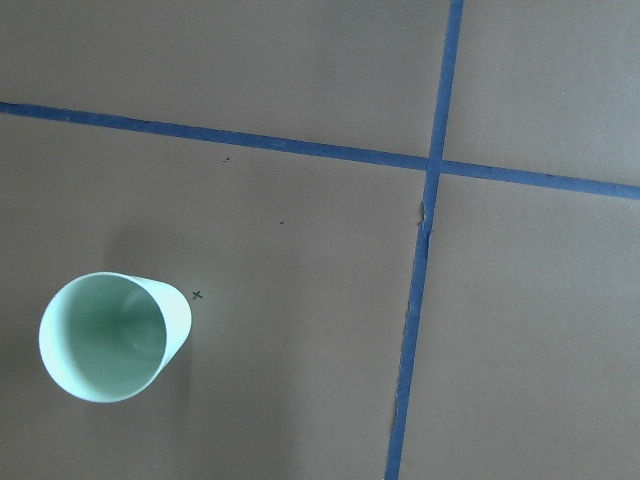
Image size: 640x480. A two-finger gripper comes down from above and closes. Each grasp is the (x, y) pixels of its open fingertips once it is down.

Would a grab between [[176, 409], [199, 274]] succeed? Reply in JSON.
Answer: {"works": false, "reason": "slips"}

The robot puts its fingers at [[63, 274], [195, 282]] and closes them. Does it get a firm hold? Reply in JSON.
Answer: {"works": true}

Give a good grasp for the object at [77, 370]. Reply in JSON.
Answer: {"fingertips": [[101, 264], [146, 396]]}

